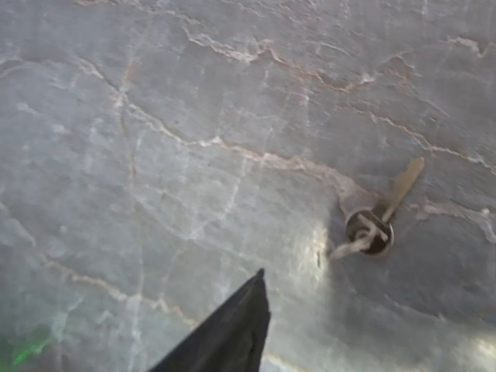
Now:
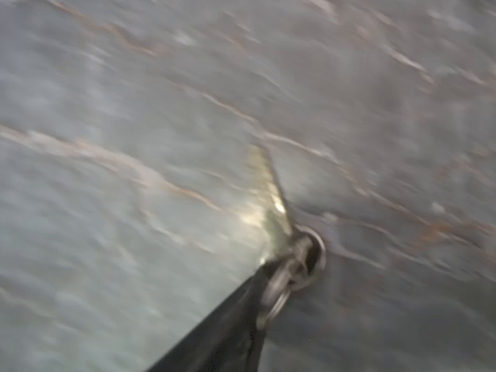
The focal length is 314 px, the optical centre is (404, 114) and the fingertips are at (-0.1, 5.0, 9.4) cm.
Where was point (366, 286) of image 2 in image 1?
out of view
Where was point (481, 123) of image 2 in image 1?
out of view
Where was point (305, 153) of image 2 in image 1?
[463, 160]
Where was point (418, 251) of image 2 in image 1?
out of view
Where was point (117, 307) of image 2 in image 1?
[325, 285]
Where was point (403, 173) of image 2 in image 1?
out of view
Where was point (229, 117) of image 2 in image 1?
[402, 135]
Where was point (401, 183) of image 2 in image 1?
out of view
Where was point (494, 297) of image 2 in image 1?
out of view
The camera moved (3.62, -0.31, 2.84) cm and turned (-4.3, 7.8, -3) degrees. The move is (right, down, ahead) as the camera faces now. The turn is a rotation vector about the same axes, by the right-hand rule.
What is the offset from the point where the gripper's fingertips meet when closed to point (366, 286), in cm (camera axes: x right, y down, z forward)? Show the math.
In image 1: out of view, so can't triangulate
Estimated depth ≈ 9.9 cm
Right of the camera ≈ -1.2 cm
Down from the camera ≈ 5.1 cm
Offset = (right, down, depth) - fingertips = (-1.2, 5.1, 9.9) - (-0.1, 5.0, 9.4) = (-1.1, 0.1, 0.5) cm
Would the fingertips close on that exact spot? yes
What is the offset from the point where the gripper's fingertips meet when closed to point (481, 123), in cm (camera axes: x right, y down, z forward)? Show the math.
In image 1: out of view, so can't triangulate
Estimated depth ≈ 10.1 cm
Right of the camera = (x - centre x) × depth / focal length = (481 - 404) × 10.1 / 314 = 2.5 cm
Down from the camera = (y - centre y) × depth / focal length = (123 - 114) × 10.1 / 314 = 0.3 cm
Offset = (right, down, depth) - fingertips = (2.5, 0.3, 10.1) - (-0.1, 5.0, 9.4) = (2.6, -4.7, 0.7) cm
Would the fingertips close on that exact spot? no
